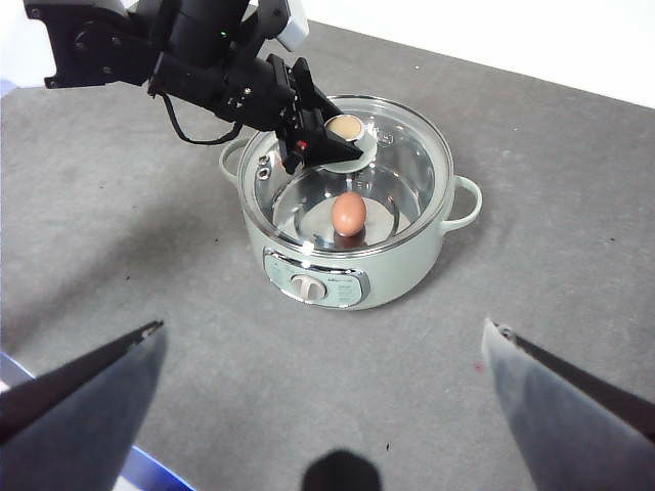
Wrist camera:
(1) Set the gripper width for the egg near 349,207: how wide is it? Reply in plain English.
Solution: 1.6 inches or so.
